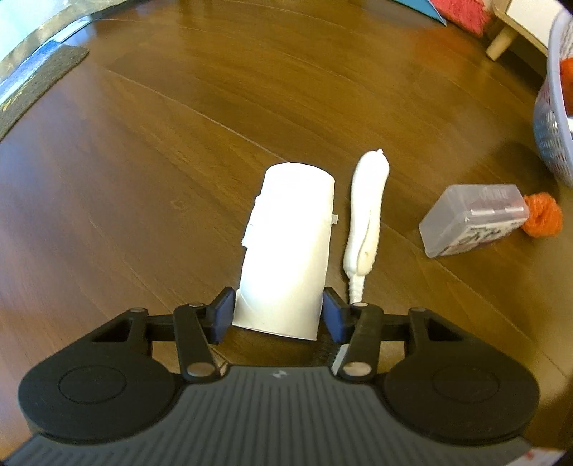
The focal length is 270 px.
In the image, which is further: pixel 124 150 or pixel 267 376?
pixel 124 150

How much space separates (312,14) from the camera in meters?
0.329

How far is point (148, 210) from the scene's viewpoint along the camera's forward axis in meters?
0.188

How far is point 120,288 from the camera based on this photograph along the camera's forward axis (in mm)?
165

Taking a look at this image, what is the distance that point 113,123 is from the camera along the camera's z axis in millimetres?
221

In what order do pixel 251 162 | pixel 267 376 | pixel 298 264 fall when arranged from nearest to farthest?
pixel 267 376 → pixel 298 264 → pixel 251 162

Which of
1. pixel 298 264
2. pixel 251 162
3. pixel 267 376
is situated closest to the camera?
pixel 267 376

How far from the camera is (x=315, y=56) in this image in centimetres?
27.2

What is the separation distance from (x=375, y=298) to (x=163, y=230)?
0.159 meters

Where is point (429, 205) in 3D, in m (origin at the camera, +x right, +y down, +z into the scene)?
(0.120, -0.030, 0.204)

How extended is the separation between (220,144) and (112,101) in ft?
0.564

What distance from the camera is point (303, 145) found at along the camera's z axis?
216 mm

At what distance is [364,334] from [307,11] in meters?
0.497

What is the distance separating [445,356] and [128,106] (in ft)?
1.086

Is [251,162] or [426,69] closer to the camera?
[251,162]

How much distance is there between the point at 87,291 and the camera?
0.529 ft

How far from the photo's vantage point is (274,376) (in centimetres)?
6.3

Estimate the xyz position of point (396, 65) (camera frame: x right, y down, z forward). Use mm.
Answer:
(147, -237, 283)

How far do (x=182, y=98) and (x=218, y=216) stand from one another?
0.488 feet

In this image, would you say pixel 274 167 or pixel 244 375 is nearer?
pixel 244 375

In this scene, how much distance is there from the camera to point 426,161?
0.221m

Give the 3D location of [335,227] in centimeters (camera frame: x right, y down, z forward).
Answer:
(3.4, -1.0, 19.1)

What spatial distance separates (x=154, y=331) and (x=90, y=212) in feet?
0.543
